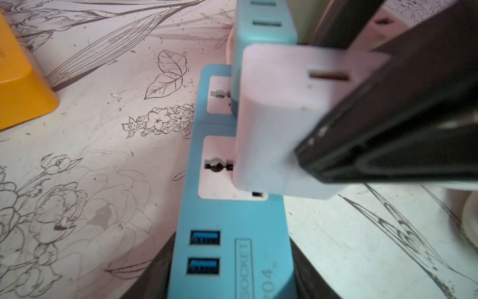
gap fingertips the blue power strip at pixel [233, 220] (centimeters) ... 3.3
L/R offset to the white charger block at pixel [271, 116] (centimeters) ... right: 1.1
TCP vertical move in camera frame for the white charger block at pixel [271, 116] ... up
